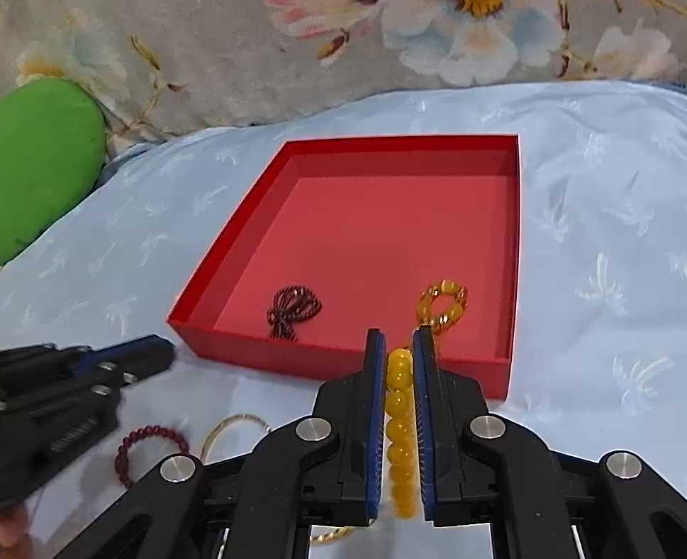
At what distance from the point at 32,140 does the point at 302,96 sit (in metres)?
0.459

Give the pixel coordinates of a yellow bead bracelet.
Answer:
(400, 432)

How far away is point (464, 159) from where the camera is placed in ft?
1.310

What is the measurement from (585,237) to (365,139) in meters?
0.228

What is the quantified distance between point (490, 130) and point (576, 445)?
323 millimetres

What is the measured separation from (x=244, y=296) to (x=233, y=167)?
0.214 meters

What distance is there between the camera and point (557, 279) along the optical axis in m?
0.304

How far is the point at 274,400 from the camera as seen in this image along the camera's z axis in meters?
0.293

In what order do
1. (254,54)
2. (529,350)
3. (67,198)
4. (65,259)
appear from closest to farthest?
(529,350) < (65,259) < (254,54) < (67,198)

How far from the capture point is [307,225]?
1.375 feet

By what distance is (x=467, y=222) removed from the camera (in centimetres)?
36.9

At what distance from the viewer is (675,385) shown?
218 millimetres

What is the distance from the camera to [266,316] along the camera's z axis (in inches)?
13.77

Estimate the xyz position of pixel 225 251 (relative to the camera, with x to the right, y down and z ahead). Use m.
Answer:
(-0.102, -0.022, 0.369)

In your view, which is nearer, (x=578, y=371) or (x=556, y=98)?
(x=578, y=371)

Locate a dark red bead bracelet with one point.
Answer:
[150, 450]

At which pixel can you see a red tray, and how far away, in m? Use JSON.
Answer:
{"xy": [494, 255], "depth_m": 0.335}

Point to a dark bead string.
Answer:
(291, 312)

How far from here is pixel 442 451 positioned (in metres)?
0.070

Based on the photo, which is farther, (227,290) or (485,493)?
(227,290)

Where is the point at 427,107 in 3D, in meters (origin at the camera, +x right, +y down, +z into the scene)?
(0.094, -0.198, 0.474)
